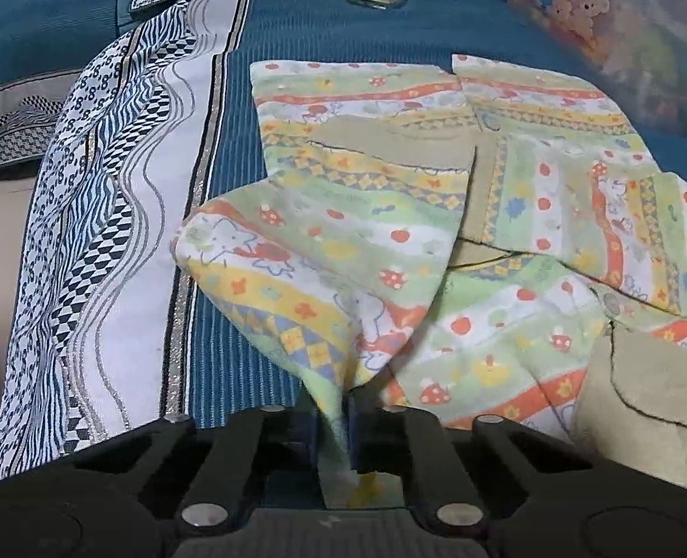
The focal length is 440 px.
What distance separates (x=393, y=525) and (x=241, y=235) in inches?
5.31

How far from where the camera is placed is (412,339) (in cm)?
17.6

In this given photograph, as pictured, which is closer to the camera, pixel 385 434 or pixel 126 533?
pixel 126 533

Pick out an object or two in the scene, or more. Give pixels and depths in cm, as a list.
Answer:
- patterned shirt [389, 199]: 21.7 cm

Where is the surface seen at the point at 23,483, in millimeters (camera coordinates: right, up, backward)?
(-56, -36, -55)

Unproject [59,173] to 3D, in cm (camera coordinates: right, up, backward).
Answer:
(-21.3, 8.0, -27.1)

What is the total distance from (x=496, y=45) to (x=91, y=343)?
457 mm

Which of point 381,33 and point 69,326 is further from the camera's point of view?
point 381,33

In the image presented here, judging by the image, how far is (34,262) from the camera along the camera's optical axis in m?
0.249

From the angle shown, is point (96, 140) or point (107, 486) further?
point (96, 140)

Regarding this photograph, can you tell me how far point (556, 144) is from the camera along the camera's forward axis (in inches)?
11.24

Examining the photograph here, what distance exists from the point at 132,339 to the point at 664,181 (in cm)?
35.1

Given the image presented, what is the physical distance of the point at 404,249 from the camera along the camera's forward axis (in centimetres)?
19.7

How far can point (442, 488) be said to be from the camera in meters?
0.067

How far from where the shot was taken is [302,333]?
0.483 feet

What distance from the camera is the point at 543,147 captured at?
264 millimetres

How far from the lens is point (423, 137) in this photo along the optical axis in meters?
0.258

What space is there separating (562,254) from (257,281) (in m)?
0.152
